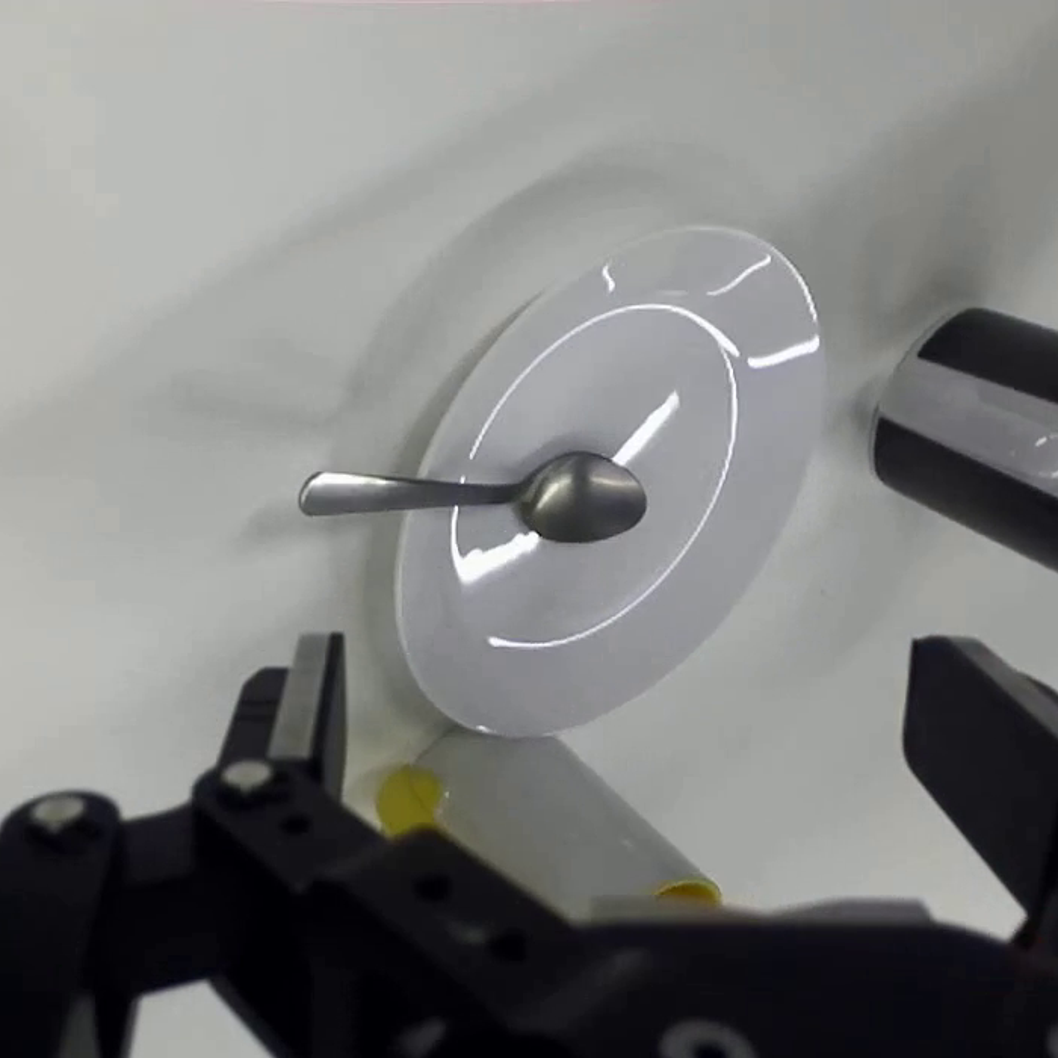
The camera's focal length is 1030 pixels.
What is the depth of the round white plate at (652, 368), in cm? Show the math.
Physical size ≈ 18.9 cm
Edge pixels: (447, 715), (768, 246)
Size in pixels = √((768 - 447)² + (715 - 246)²) = 568 px
Depth = focal length · physical size / size in pixels = 1030 · 18.9 / 568 = 34.3 cm
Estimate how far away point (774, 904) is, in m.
0.63
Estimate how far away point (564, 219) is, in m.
0.30
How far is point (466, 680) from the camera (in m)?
0.36
